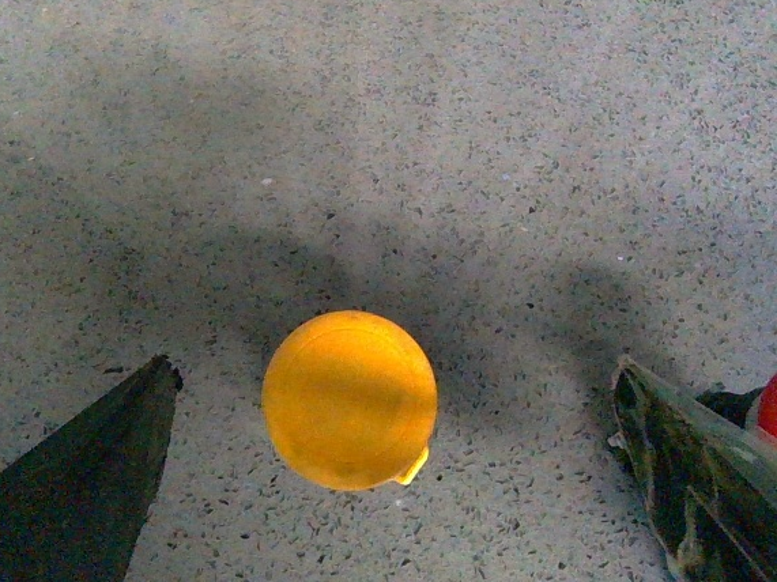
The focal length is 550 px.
Estimate the yellow button near (349, 399)'s real width, not how big it looks in the image. (in m)
0.037
distance camera the yellow button near (349, 399)
(in m)
0.109
